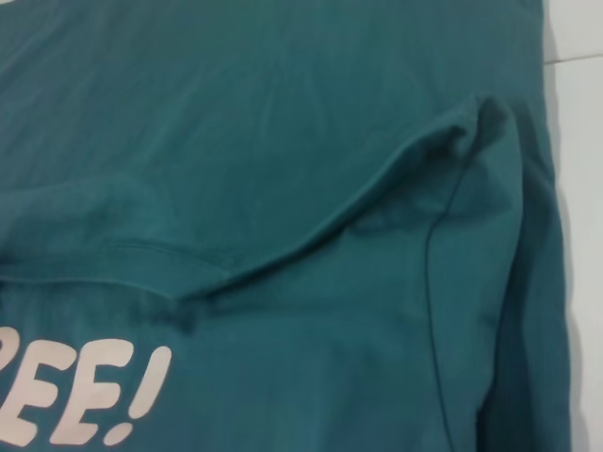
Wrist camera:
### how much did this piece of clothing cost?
can't tell from a photo

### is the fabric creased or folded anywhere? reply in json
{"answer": "yes"}

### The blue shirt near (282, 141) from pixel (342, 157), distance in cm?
4.3

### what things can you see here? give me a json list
["teal fabric garment with pale lettering", "white surface"]

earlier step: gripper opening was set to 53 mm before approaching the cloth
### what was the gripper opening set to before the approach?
it was set to 53 mm.

